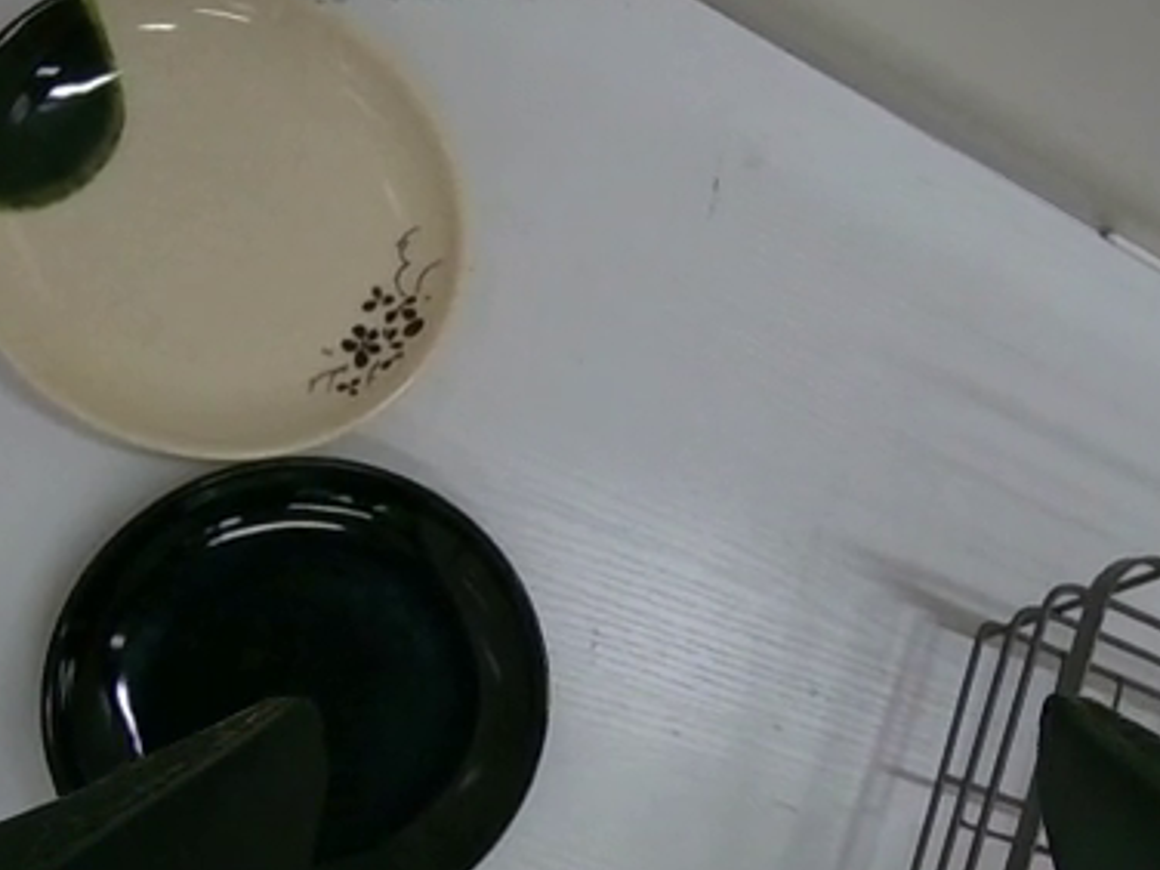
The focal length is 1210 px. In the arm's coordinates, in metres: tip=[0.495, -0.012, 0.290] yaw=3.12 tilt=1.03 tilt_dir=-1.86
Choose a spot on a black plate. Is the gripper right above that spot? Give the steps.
Black plate: at (328, 581)
Spot straight below the gripper: (377, 703)
Error right in the picture ≈ -0.016 m
Error up in the picture ≈ 0.038 m
Picture right, in the arm's axes = (cos(yaw), sin(yaw)) = (cos(3.12), sin(3.12)) = (-1.000, 0.022)
Picture up, in the arm's axes = (-sin(yaw), cos(yaw)) = (-0.022, -1.000)
Move = error right × picture right + error up × picture up = -0.016 × (-1.000, 0.022) + 0.038 × (-0.022, -1.000) = (0.015, -0.038) m
New position = tip + move = (0.495, -0.012) + (0.015, -0.038) = (0.510, -0.050) m
Length of the move = √(0.015² + (-0.038)²) = 0.041 m
Lined up (within 0.02 m)? 0.041 ≥ 0.02, so no
